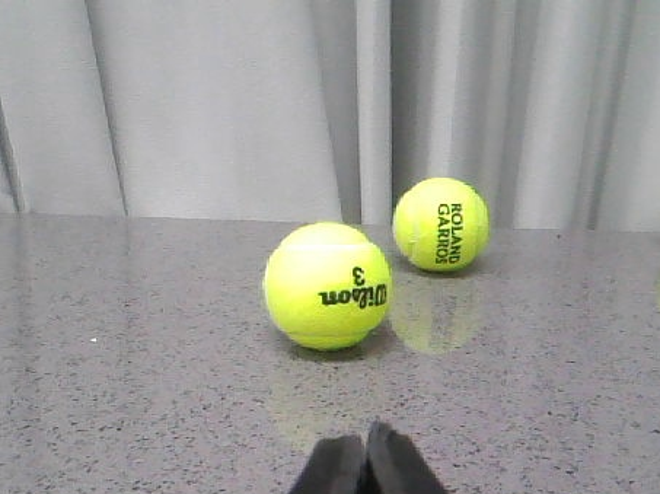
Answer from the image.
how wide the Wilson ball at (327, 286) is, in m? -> roughly 0.067 metres
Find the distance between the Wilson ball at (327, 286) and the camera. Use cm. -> roughly 35.0 centimetres
